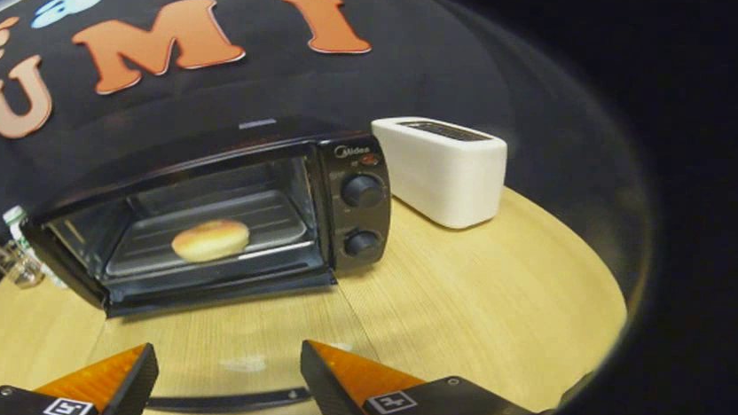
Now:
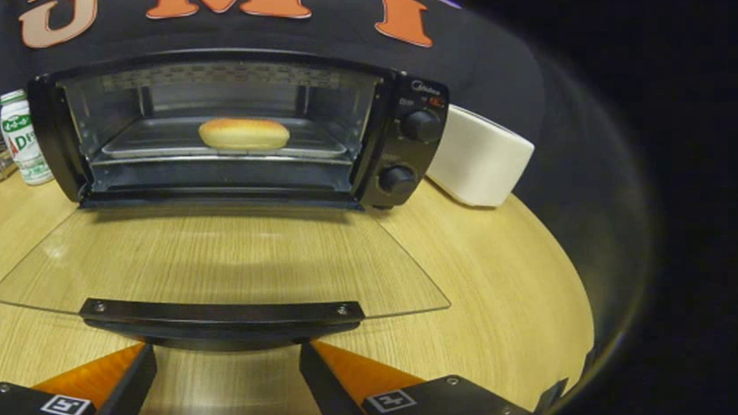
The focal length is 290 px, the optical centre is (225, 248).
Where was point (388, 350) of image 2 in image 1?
hidden
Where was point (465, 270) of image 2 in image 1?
[456, 304]
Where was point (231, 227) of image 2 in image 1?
[227, 316]
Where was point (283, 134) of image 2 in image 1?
[242, 235]
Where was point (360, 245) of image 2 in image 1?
[343, 309]
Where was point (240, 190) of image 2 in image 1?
[226, 284]
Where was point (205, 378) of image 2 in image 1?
out of view
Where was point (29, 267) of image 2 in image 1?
[75, 367]
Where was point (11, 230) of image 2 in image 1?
[54, 335]
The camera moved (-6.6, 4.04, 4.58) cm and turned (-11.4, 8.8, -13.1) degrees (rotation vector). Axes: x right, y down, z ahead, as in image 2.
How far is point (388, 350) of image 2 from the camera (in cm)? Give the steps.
Match in image 1: hidden, so can't triangulate
Estimated depth ≈ 18.5 cm
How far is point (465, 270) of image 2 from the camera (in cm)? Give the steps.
Match in image 1: (456, 304)
Lens distortion: too large to triangulate
Estimated depth ≈ 23.1 cm
